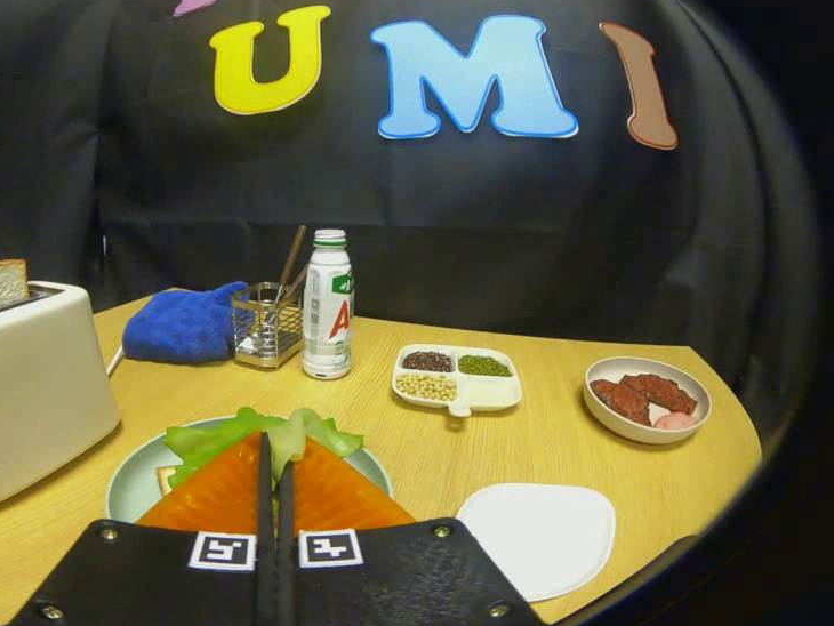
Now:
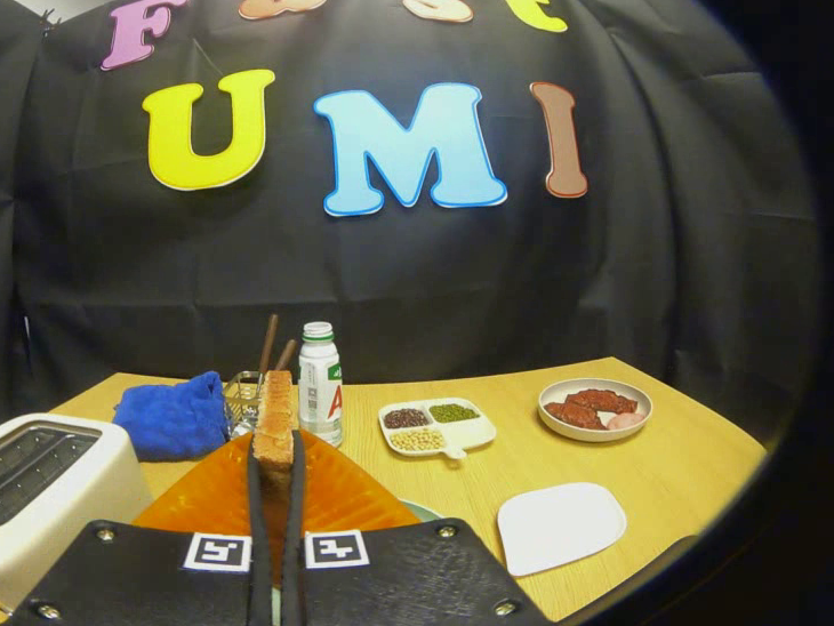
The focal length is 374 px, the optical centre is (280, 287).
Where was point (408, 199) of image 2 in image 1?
[466, 124]
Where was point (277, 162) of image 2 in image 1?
[333, 89]
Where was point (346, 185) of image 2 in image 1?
[401, 109]
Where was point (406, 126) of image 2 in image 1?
[464, 53]
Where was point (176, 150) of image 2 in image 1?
[238, 79]
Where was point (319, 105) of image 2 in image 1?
[375, 35]
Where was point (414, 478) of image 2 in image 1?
[402, 428]
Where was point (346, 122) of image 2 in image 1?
[402, 50]
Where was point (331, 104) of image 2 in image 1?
[387, 34]
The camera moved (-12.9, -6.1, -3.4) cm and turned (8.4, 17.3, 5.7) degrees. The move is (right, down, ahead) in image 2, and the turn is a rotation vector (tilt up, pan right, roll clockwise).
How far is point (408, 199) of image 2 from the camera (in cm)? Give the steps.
Same point in image 1: (466, 124)
Lens distortion: too large to triangulate
Depth ≈ 66.0 cm
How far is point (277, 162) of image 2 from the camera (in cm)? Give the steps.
Same point in image 1: (333, 89)
Lens distortion: too large to triangulate
Depth ≈ 72.3 cm
